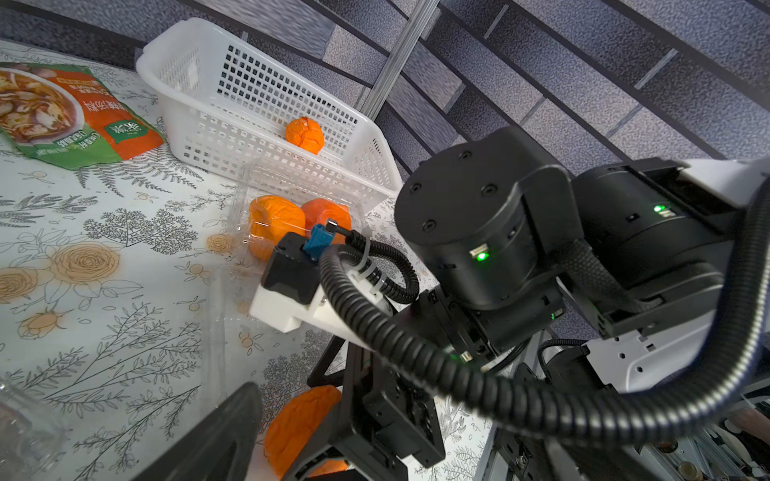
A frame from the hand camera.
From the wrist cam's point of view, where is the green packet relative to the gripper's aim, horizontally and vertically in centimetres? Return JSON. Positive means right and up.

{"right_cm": -34.7, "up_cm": 7.5}

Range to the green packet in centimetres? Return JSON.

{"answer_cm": 29.3}

